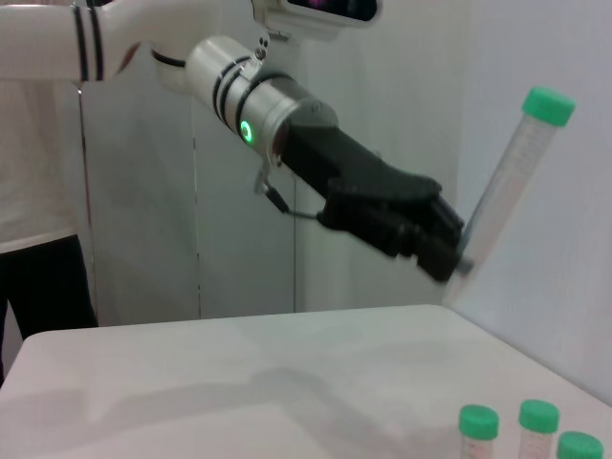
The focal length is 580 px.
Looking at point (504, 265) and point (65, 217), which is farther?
point (65, 217)

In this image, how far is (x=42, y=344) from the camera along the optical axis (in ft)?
2.38

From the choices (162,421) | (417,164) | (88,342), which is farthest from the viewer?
(417,164)

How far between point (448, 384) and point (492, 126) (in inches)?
14.22

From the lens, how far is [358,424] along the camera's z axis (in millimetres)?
563

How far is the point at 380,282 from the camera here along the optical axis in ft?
3.99

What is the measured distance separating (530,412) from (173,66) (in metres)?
0.38

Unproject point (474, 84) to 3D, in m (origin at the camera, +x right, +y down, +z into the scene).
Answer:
(0.232, -0.210, 0.835)

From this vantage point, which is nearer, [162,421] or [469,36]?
[162,421]

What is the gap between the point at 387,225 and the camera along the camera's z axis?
1.244 feet

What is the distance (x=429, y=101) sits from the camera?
983mm

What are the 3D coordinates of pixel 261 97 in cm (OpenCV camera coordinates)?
(-3.8, -10.1, 43.7)

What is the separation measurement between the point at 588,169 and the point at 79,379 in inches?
23.65

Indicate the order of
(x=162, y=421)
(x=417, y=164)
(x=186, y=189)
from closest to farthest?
1. (x=162, y=421)
2. (x=417, y=164)
3. (x=186, y=189)

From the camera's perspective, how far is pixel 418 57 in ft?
3.31

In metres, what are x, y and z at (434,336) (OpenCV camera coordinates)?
(0.169, 0.146, 0.805)

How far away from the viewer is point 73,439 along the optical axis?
52.1 cm

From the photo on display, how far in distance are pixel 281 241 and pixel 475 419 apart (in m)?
1.37

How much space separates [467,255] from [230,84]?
22.1 cm

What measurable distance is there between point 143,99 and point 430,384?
1140 millimetres

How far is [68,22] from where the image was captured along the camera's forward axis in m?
0.45

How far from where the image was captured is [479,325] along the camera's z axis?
854 millimetres

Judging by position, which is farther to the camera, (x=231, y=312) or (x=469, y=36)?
(x=231, y=312)
